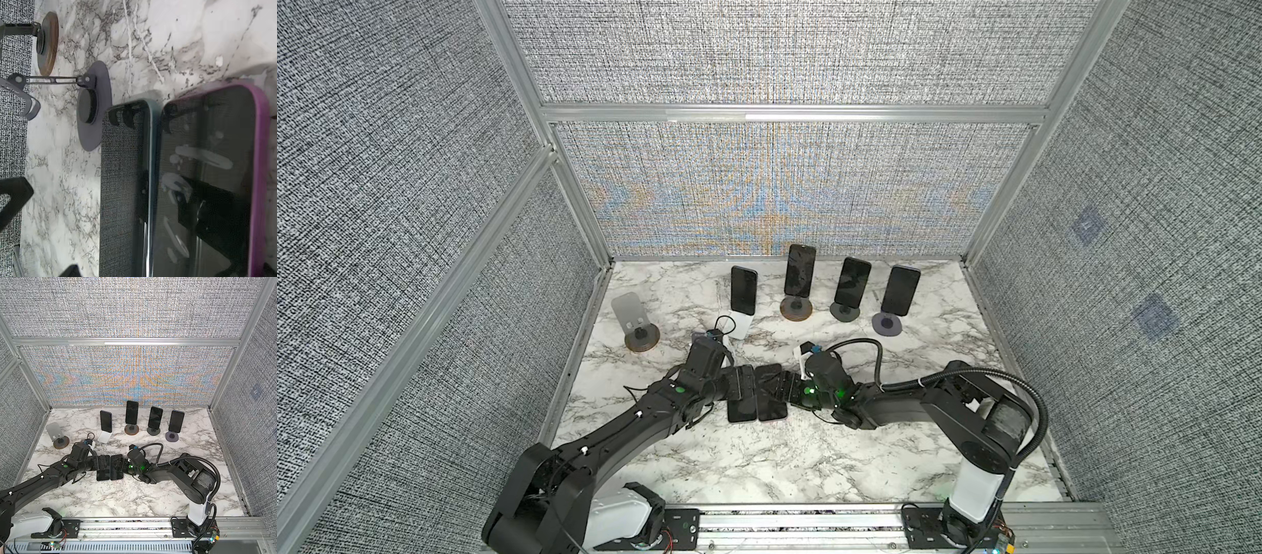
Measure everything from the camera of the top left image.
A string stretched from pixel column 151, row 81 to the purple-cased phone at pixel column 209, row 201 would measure 92 mm.
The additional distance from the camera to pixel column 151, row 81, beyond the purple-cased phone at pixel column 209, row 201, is 61 mm.
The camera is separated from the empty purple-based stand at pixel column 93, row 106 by 229 mm.
